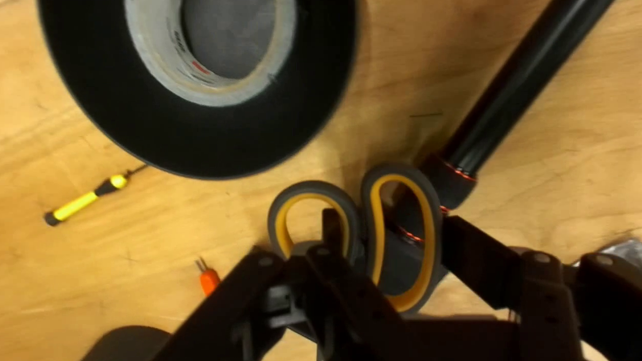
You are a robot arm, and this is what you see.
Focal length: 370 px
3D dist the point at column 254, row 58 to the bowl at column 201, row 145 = 72 millimeters.
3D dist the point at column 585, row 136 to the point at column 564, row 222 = 67 millimeters.
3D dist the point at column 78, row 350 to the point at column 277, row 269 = 384 millimeters.
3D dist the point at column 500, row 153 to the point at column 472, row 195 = 37 millimeters.
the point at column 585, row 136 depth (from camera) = 263 millimeters.
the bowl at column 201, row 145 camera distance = 249 millimeters.
